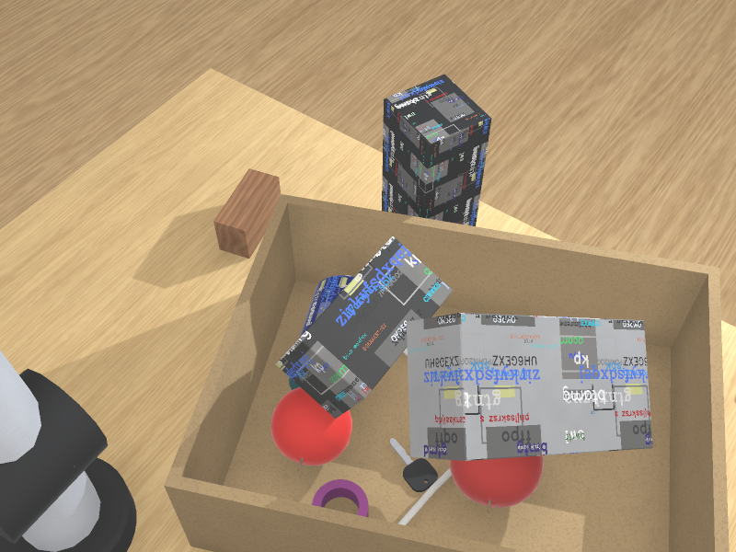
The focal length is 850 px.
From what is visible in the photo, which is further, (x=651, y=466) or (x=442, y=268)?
(x=442, y=268)

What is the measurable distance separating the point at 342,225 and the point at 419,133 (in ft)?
0.394

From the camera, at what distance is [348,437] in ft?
2.401

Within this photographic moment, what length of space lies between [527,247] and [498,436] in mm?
241

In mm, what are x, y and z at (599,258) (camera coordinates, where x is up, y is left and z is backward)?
(15, -206, -760)

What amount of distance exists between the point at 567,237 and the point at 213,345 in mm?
1447

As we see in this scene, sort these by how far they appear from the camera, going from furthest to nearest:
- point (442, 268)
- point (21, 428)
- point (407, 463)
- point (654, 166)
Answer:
1. point (654, 166)
2. point (442, 268)
3. point (407, 463)
4. point (21, 428)

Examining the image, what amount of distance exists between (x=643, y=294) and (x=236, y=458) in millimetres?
398

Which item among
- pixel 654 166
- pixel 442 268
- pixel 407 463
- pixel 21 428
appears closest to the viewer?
pixel 21 428

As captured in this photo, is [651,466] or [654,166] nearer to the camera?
[651,466]

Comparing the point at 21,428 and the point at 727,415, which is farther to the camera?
the point at 727,415

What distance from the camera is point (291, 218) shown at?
2.664 feet

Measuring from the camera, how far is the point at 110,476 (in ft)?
2.355

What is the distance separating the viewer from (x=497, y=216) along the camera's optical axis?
3.105 ft

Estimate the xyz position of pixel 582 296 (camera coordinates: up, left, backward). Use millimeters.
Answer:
(-20, -203, -805)

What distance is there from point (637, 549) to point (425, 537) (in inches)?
8.69

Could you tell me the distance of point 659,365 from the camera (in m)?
0.823

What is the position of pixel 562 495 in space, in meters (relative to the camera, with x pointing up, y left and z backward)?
(-0.191, -0.169, -0.741)

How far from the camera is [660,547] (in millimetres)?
712

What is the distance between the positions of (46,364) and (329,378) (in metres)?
0.325

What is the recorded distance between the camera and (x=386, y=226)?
790 millimetres

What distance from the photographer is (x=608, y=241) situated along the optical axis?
2.117 meters

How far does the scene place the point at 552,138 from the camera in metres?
2.348
